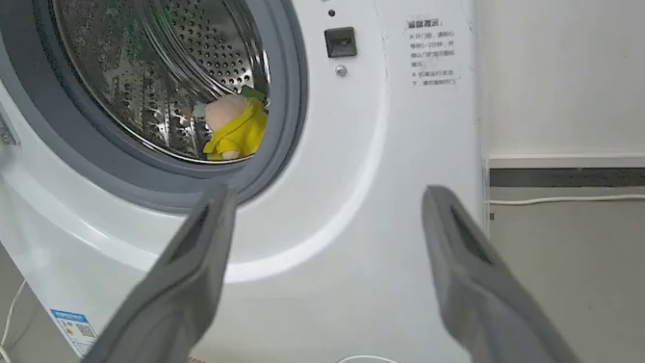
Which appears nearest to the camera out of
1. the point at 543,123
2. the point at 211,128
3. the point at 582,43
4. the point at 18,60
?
the point at 18,60

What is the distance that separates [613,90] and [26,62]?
86.8cm

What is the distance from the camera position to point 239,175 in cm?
45.3

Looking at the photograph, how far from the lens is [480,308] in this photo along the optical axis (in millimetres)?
84

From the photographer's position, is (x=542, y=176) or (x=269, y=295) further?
(x=542, y=176)

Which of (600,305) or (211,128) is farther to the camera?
(600,305)

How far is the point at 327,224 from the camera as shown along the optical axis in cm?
44.7

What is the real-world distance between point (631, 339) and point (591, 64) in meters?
0.438

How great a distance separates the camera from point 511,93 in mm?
858

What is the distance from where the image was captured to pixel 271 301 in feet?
1.691

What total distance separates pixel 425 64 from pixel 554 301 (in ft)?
1.797

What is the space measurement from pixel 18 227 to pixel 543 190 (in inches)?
35.22

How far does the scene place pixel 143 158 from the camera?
571mm

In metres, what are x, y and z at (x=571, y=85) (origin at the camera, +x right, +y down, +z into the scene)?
(0.431, -0.168, 0.817)

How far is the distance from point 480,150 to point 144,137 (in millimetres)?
426

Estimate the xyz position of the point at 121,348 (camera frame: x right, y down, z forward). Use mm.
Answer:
(-29, 24, 68)

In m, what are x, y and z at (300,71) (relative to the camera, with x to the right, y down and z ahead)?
(-0.018, -0.090, 0.381)

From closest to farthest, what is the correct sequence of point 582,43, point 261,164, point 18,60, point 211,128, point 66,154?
point 261,164, point 18,60, point 66,154, point 211,128, point 582,43

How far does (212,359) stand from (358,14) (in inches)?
19.23

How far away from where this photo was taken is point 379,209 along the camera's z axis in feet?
1.314

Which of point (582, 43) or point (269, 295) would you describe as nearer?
point (269, 295)

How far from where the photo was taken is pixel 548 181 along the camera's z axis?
0.931 meters

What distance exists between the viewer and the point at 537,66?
817 mm
